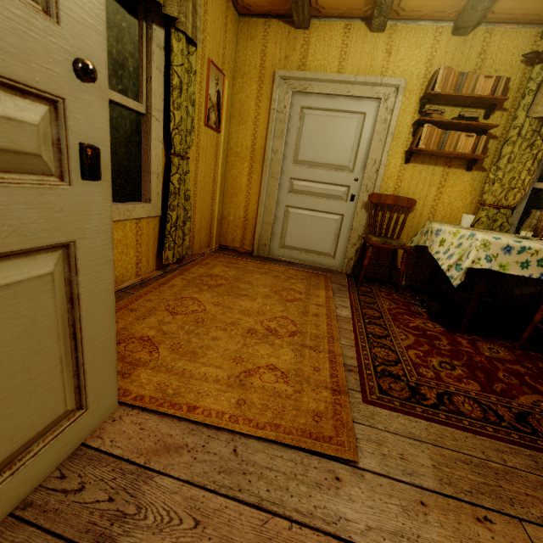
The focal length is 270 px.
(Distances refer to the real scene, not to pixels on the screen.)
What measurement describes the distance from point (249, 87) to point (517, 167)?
10.7 ft

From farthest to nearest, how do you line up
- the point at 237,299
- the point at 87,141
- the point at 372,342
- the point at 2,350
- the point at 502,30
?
the point at 502,30
the point at 237,299
the point at 372,342
the point at 87,141
the point at 2,350

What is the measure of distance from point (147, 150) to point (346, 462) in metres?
2.54

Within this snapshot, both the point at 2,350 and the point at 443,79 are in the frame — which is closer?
the point at 2,350

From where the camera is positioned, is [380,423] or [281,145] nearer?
[380,423]

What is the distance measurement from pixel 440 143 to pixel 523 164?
90 cm

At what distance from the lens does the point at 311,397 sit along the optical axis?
1378 millimetres

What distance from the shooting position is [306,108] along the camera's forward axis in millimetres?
3453

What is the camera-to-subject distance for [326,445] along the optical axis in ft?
3.70

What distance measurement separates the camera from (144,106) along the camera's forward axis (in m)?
2.18

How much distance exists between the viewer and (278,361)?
5.35 ft

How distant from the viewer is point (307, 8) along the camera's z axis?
2.92 meters

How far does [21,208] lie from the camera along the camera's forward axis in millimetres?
639

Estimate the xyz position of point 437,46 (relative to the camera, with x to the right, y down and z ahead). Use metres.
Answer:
(1.81, -2.45, 2.96)

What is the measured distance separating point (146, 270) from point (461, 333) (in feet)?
9.56

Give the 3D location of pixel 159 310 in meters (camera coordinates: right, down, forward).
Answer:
(-0.82, 0.29, 2.00)

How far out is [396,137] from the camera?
3262mm

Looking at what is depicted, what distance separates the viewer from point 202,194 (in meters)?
3.30

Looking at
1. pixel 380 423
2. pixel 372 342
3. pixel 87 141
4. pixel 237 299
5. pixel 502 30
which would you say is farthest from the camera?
pixel 502 30

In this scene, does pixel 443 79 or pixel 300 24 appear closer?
pixel 443 79

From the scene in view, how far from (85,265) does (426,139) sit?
3460 millimetres

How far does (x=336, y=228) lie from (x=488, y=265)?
193 centimetres

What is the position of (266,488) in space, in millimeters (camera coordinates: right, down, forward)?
(-16, 758, 949)
